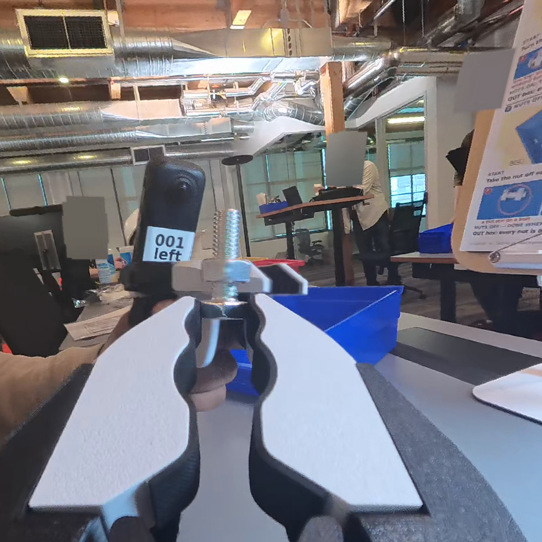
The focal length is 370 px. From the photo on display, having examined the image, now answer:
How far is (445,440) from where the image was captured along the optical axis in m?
0.07

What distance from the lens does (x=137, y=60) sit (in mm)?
3552

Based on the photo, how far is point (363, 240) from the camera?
3.99 metres

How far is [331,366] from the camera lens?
9.4cm

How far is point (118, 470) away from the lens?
0.06 m

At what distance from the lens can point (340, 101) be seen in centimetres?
489.6

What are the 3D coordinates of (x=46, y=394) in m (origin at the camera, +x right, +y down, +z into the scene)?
(-0.221, 0.121, 0.328)

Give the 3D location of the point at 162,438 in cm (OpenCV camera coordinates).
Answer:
(-2.2, 3.4, 6.8)

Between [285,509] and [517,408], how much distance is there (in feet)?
1.43

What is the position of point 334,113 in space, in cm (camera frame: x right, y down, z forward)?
(69.8, -180.3, 485.9)

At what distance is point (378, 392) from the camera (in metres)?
0.09

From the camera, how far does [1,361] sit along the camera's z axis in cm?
36.1

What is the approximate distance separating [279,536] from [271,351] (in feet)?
0.76

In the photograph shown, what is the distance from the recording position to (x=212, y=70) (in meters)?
4.01
